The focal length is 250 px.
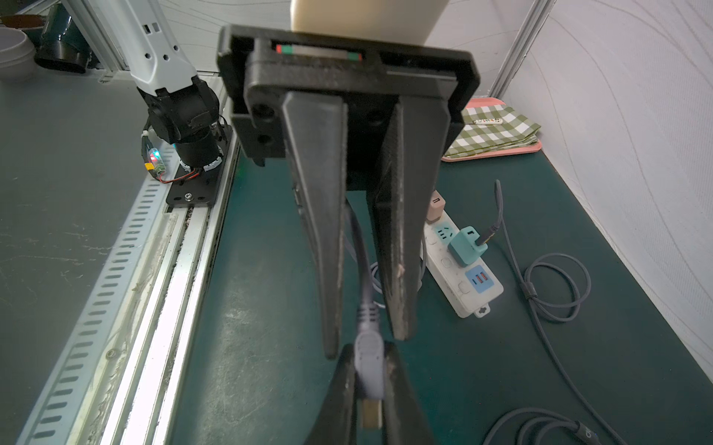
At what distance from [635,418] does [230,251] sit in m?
0.61

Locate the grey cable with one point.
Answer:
(360, 250)

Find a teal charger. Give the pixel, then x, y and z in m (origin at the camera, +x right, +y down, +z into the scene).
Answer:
(467, 246), at (0.154, 0.041, 0.378)

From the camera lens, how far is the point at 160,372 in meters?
0.29

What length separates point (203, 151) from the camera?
0.42m

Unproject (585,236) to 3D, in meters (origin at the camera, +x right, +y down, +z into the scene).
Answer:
(0.465, 0.039, 0.530)

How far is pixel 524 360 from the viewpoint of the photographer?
36.2cm

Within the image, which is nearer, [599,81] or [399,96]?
[399,96]

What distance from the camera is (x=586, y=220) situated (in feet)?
1.84

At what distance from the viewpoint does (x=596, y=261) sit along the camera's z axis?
49.6 centimetres

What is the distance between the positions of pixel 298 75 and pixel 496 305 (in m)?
0.43

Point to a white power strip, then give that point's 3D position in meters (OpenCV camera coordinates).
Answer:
(458, 270), at (0.146, 0.077, 0.393)

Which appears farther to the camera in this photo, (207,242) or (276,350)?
(207,242)

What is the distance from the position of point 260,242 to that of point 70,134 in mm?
427

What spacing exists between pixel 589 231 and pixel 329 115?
67.5 centimetres

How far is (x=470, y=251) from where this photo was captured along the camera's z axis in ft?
1.23

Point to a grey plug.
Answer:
(369, 366)

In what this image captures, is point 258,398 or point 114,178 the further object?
point 114,178

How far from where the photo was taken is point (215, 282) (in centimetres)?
35.7

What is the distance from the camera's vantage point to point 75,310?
30.9 centimetres

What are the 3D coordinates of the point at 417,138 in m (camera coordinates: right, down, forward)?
(0.020, -0.028, 0.094)
